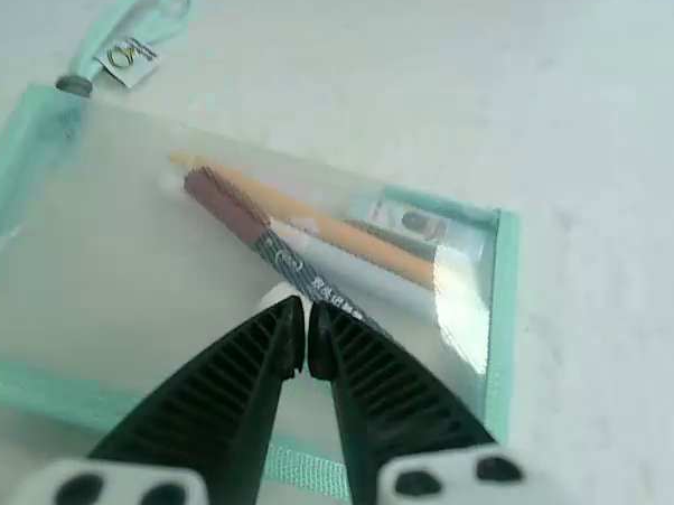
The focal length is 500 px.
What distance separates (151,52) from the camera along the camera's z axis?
30.1 cm

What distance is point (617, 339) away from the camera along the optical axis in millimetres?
227

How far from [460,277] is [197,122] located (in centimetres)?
16.1

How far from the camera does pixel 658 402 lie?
215 millimetres

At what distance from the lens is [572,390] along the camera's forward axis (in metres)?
0.21

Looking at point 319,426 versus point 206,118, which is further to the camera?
point 206,118

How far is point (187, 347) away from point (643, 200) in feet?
0.80

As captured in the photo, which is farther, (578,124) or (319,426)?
(578,124)

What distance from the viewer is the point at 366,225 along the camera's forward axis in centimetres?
24.9

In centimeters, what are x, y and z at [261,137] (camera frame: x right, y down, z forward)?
(-4.1, -6.2, 27.2)

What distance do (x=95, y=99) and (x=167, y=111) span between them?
0.04 meters

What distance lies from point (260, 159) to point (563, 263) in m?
0.16

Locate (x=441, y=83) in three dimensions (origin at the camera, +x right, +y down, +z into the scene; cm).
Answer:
(6.4, -10.3, 30.9)

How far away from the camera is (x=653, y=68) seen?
1.089 feet

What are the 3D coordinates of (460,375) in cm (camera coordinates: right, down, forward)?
(5.3, 5.2, 21.4)

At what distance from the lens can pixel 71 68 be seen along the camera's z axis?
0.29 meters

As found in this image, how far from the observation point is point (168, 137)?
0.27 meters

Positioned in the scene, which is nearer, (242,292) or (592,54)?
(242,292)

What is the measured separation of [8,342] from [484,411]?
7.67 inches

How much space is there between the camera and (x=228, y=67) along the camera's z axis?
0.988ft

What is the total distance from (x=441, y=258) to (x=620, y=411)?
0.10m
